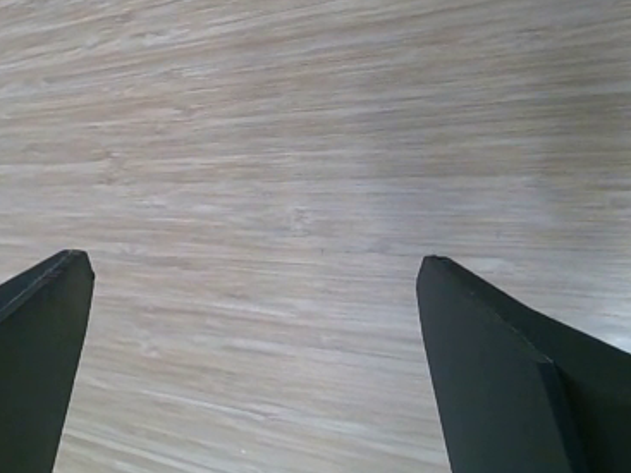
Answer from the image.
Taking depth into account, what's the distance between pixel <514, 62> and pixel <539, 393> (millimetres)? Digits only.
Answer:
149
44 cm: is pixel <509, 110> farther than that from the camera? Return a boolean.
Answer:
false
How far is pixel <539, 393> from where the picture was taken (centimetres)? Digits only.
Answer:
8.9
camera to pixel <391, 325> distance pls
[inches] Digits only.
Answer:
10.1
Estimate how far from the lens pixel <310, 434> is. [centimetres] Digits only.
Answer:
28.8
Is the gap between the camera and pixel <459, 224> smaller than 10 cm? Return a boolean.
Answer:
false
